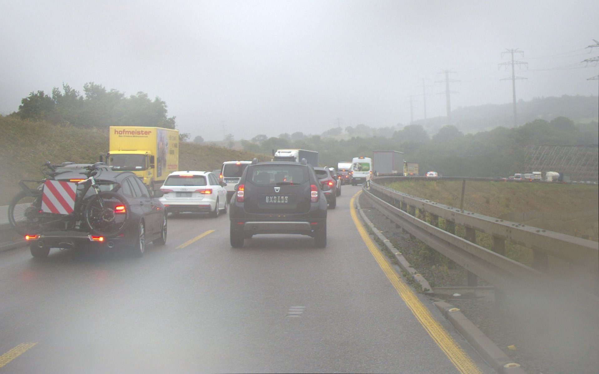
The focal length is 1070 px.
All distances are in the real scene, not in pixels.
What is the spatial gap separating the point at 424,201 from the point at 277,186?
3861 millimetres

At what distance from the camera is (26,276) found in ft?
51.3

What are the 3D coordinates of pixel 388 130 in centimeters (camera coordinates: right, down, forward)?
(137, -79, 1601)

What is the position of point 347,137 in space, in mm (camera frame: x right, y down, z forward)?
(890, -800, 19004)

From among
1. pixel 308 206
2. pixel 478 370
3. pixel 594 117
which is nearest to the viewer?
pixel 478 370

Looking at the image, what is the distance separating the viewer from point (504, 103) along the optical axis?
51.7ft

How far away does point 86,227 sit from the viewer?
52.7 ft

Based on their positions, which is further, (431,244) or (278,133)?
(278,133)

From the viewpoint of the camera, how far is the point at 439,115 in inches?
628

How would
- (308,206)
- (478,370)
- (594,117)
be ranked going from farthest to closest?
(308,206)
(594,117)
(478,370)

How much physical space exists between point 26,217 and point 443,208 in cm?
621

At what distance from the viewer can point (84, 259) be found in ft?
52.4

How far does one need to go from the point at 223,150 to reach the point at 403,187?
4.16 m

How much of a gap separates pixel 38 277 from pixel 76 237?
2.64ft

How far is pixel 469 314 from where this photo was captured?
410 inches

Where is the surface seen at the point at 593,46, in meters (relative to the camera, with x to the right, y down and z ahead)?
(4.29, -1.96, 15.48)

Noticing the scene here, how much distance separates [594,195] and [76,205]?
25.1 ft

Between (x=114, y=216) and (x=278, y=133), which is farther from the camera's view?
(x=278, y=133)

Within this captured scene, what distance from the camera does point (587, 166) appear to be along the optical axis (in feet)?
51.2

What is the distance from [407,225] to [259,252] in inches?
149

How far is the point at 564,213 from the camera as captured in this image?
15695 millimetres

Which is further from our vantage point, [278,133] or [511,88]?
[278,133]

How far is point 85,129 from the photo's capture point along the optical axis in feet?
52.5
